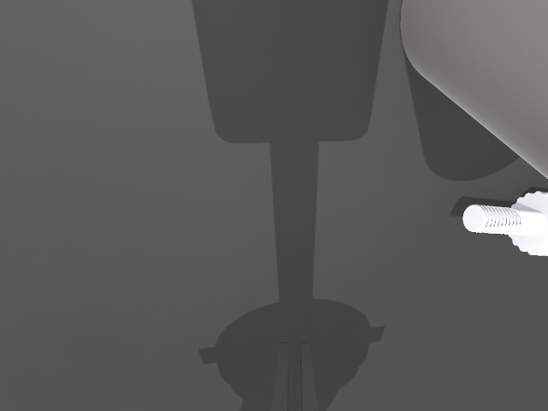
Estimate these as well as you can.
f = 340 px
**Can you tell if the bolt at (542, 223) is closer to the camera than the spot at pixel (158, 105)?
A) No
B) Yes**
A

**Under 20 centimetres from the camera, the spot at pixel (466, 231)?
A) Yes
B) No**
A

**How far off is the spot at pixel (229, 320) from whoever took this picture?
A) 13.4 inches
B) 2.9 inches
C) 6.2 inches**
C

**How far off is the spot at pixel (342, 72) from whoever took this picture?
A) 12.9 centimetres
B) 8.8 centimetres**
B

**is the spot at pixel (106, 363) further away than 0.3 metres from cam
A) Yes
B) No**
B

